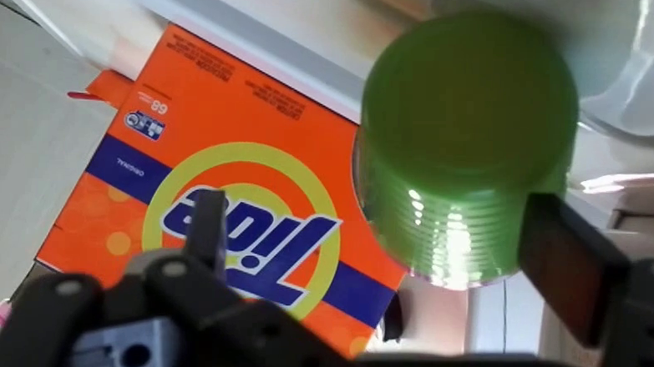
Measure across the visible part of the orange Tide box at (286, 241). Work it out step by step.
Physical size ≈ 22.0 cm
Opposite edges: (101, 140), (389, 298)
Apparent size = √((389 - 101)² + (298 - 140)²) = 328 px
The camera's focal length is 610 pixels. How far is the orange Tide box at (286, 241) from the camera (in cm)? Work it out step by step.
Depth = focal length × physical size / apparent size = 610 × 22.0 / 328 = 40.9 cm
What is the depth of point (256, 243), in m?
0.41
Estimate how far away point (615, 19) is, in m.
0.15
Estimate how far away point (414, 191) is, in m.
0.17
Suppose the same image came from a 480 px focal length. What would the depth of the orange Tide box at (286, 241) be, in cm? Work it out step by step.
Depth = focal length × physical size / apparent size = 480 × 22.0 / 328 = 32.2 cm
